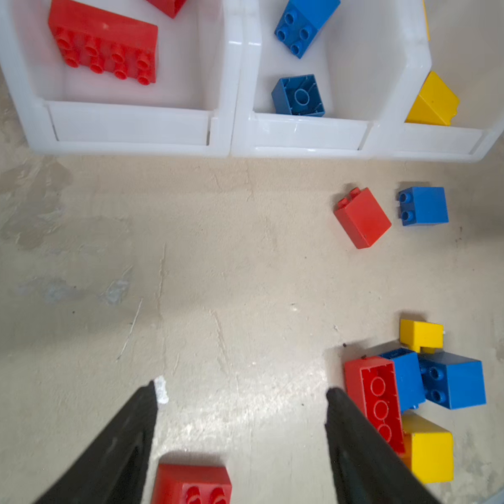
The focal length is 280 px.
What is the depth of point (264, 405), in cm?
21.4
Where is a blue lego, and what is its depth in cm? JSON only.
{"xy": [422, 202], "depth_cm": 25.8}
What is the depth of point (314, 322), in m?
0.233
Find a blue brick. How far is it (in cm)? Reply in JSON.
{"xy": [450, 373], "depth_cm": 22.3}
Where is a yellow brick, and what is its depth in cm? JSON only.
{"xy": [420, 334], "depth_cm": 24.0}
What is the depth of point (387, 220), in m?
0.245
